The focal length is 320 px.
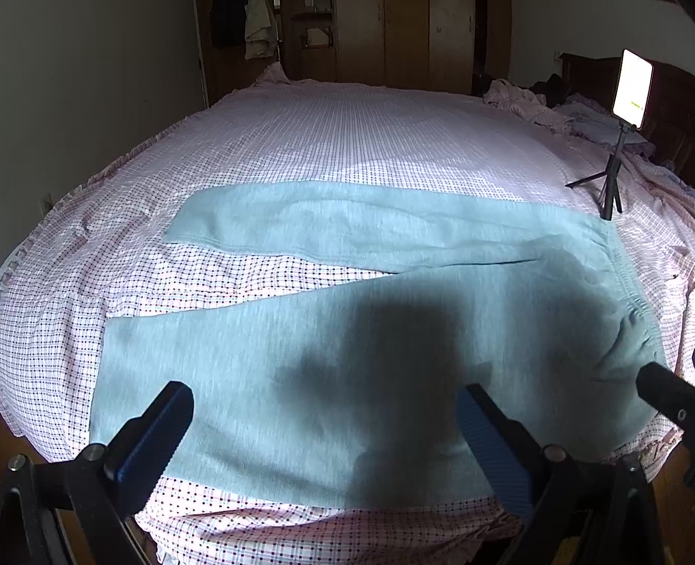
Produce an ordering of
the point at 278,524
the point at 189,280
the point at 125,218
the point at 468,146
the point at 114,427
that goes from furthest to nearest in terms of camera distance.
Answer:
the point at 468,146 → the point at 125,218 → the point at 189,280 → the point at 114,427 → the point at 278,524

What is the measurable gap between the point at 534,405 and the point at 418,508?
12.7 cm

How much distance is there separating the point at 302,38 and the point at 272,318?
2921 millimetres

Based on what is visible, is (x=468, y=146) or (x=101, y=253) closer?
(x=101, y=253)

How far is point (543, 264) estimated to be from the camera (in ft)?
0.994

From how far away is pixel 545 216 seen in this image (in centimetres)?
39.9

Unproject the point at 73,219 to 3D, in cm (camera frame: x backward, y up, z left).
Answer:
(-34.5, 10.4, 41.6)

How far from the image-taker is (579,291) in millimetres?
287

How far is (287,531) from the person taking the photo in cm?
16.2

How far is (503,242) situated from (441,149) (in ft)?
1.065

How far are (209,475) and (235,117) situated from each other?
846 millimetres

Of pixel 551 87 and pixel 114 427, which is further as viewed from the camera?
pixel 551 87

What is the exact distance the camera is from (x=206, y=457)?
0.614 ft

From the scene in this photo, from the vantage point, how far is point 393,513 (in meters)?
0.178

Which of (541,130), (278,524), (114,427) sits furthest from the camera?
(541,130)

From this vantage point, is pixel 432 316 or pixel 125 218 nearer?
pixel 432 316

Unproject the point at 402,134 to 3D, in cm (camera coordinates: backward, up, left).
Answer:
(-63.6, 32.3, -12.5)

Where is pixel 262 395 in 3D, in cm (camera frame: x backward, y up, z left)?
(-22.0, -8.4, 6.3)

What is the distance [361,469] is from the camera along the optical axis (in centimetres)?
19.5

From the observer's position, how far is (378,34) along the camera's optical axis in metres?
2.028

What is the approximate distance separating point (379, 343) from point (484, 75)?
2.770 metres

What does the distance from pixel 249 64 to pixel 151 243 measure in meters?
3.021

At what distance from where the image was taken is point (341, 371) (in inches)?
9.24
